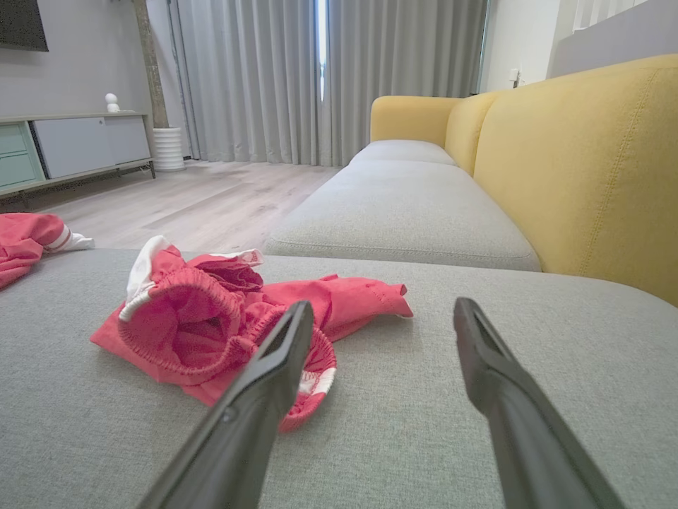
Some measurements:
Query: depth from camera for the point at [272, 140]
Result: Estimated at 384 centimeters.
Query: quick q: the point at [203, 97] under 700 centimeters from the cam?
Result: yes
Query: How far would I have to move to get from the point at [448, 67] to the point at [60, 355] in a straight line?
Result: roughly 374 centimeters
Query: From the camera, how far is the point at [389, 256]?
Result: Approximately 65 centimeters.
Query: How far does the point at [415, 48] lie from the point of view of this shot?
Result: Maybe 329 centimeters.
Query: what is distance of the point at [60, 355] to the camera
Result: About 29 centimeters.
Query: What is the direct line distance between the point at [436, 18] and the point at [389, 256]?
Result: Just about 340 centimeters.
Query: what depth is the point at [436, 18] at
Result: Somewhere near 318 centimeters.
